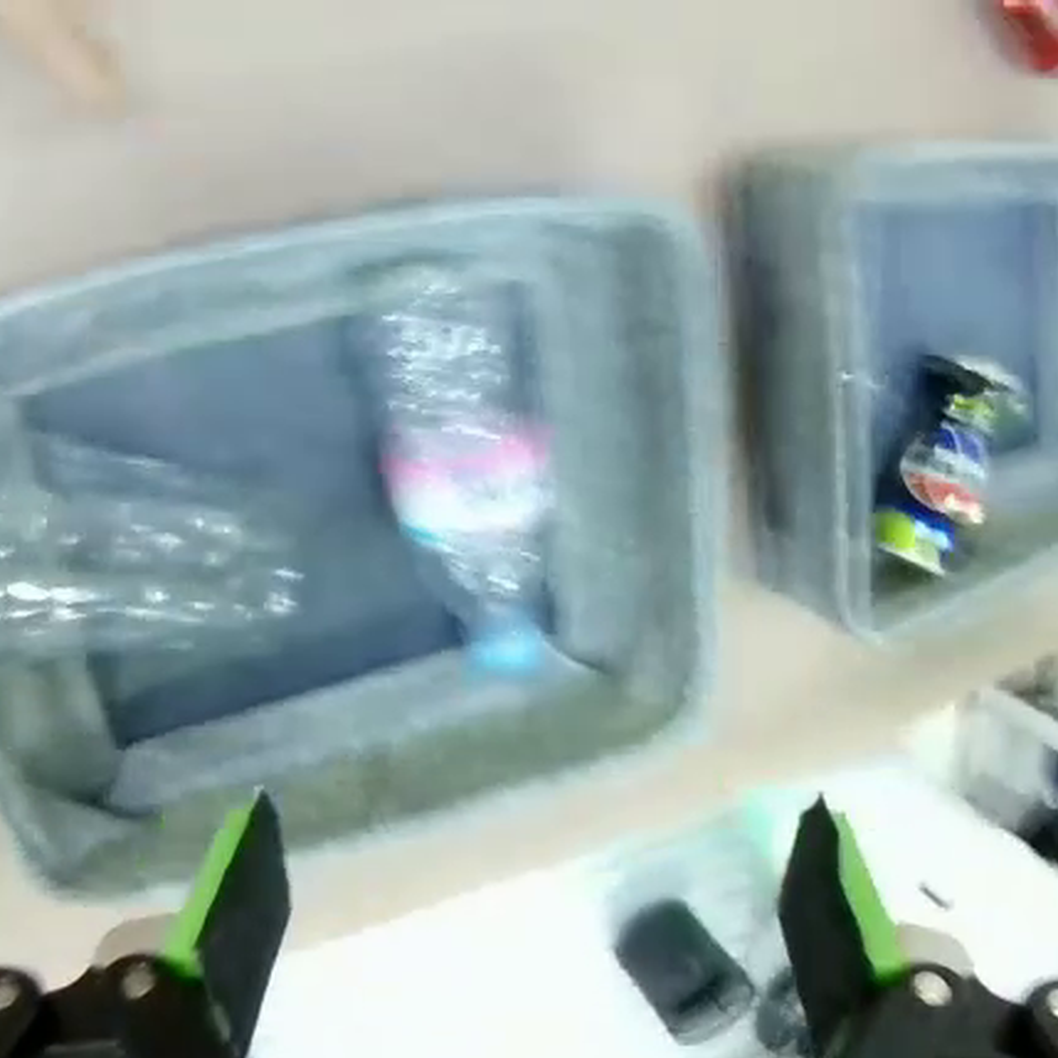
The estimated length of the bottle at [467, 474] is 6.6 in.
